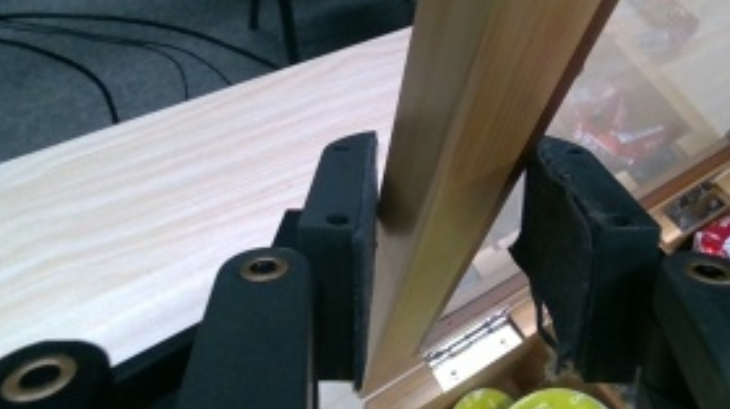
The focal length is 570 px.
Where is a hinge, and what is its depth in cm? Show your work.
Position in the image: (475, 350)
Edges: (434, 374), (514, 326)
Span in pixels = √((514 - 434)² + (374 - 326)²) = 93 px
Physical span ≈ 3.8 cm
Distance from the camera = focal length × physical span / span in pixels = 570 × 3.8 / 93 = 23.3 cm
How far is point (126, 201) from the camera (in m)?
0.33
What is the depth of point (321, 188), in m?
0.09
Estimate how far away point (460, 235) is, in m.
0.11
